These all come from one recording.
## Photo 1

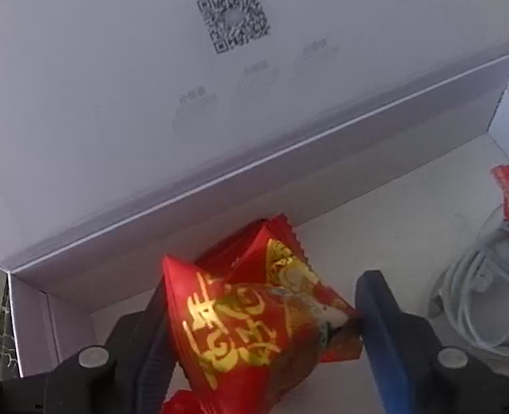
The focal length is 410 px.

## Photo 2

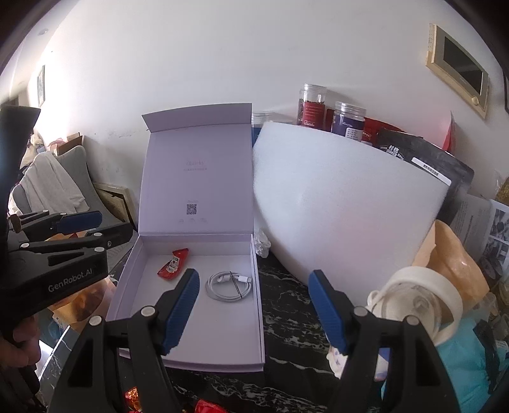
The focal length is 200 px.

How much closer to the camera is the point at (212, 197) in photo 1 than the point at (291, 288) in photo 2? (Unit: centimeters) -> 18.4 cm.
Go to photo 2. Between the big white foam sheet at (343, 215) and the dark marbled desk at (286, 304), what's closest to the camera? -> The big white foam sheet.
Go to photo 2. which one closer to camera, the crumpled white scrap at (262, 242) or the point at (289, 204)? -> The point at (289, 204).
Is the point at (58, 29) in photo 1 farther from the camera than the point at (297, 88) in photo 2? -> Nope.
